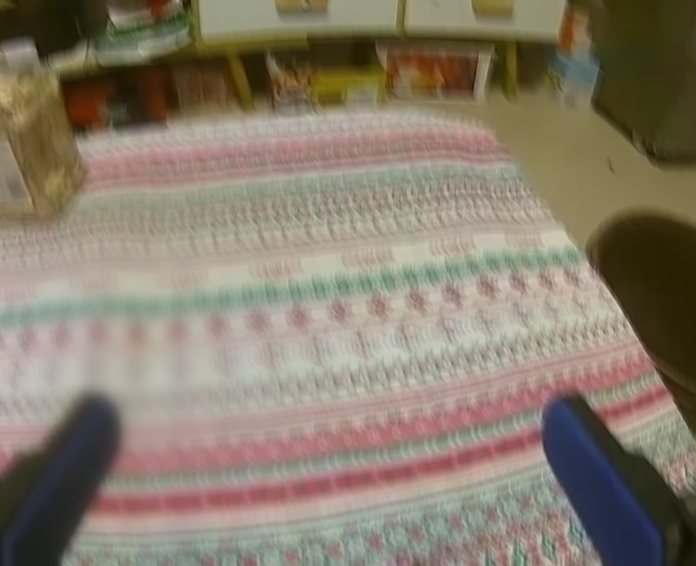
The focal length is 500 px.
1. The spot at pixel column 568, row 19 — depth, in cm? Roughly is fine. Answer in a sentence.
It's 122 cm away.
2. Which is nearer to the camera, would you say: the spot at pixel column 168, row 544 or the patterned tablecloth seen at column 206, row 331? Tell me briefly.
The spot at pixel column 168, row 544.
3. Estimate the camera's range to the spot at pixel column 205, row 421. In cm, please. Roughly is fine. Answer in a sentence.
It's roughly 28 cm from the lens.
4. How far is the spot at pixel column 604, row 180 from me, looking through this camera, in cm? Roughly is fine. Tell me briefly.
About 108 cm from the camera.
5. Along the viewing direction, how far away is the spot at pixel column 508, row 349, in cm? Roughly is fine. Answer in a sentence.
The spot at pixel column 508, row 349 sits about 33 cm away.
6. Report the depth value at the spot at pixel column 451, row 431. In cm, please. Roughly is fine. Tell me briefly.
Around 28 cm.
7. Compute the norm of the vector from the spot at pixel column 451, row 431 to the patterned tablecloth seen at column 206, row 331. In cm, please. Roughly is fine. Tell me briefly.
About 17 cm apart.
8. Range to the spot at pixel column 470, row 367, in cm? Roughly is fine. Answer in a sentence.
Its depth is about 32 cm.
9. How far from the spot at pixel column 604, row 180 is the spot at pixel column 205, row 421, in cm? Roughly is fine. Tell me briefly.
111 cm or so.
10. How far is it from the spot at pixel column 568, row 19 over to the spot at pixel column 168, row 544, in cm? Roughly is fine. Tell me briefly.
Approximately 153 cm.
